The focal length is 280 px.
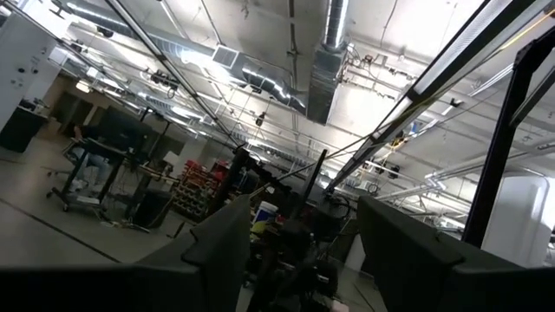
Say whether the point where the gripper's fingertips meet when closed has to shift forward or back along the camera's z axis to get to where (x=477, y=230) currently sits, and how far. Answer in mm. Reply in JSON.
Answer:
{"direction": "forward", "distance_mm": 506}

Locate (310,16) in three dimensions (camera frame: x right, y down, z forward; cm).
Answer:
(27.1, -128.3, 251.1)

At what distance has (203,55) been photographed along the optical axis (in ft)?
11.230

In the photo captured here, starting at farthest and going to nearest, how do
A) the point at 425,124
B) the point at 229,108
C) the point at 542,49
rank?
the point at 229,108 → the point at 425,124 → the point at 542,49

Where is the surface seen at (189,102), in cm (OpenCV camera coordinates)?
(-162.6, -100.8, 504.3)

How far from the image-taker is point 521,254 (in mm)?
2935

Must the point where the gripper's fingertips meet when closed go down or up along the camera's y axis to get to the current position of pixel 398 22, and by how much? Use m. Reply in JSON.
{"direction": "up", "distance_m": 1.109}

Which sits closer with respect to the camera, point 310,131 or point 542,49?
point 542,49

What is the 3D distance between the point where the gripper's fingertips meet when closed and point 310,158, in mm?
5134

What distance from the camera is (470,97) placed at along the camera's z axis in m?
2.647

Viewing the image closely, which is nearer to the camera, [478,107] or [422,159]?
[478,107]

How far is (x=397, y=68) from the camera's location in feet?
8.832

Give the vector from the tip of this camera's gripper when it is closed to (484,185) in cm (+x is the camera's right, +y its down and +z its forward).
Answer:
(46.4, 4.2, 53.5)

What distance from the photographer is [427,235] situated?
0.236 feet

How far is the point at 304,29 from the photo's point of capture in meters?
2.709

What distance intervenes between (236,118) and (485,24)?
4193 millimetres

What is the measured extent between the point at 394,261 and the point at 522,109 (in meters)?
0.832

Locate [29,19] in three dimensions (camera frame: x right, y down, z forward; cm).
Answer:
(-300.7, -167.6, 335.0)

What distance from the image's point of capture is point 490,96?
99.75 inches

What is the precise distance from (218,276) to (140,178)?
14.848 feet

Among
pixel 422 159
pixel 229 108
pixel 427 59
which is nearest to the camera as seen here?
pixel 427 59

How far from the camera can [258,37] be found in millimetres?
3126

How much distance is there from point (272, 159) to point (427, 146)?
2.546m

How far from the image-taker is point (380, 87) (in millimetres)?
3059

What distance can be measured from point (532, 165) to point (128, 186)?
5.093 meters

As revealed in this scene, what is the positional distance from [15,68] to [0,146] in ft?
4.812

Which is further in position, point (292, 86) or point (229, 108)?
point (229, 108)
